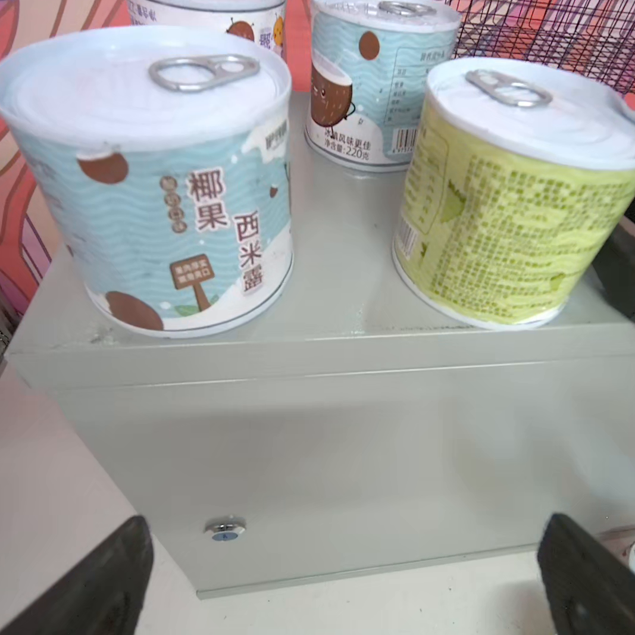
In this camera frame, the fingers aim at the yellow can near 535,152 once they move up.
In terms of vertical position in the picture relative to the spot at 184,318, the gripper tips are further down.
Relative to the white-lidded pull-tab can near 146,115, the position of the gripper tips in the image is lower.
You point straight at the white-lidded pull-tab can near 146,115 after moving 4.8 centimetres left and 8.4 centimetres up.
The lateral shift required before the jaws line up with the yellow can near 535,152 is 5.1 centimetres right.
